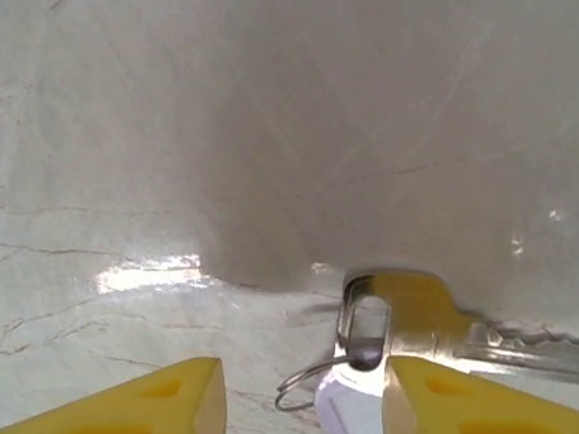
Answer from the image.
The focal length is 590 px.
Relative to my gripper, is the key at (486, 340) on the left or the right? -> right
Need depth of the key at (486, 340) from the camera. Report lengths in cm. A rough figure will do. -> 11 centimetres
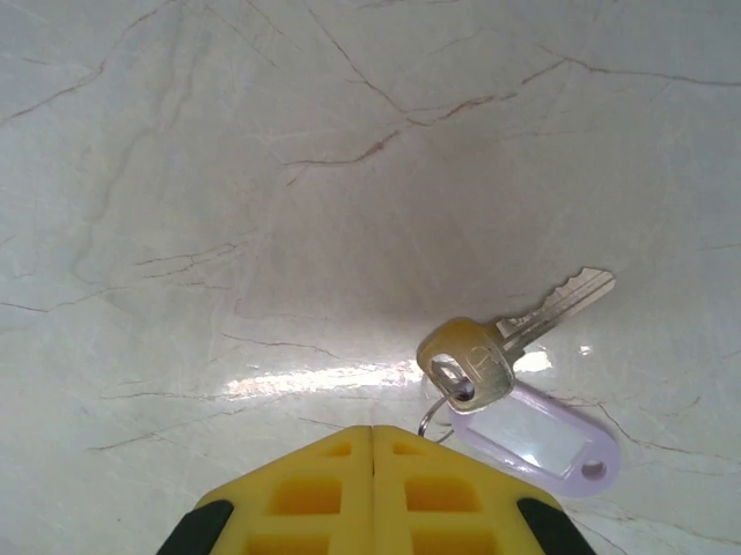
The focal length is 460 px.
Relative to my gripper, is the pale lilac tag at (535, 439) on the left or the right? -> right
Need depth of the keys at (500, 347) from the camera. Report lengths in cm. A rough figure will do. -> 12 centimetres
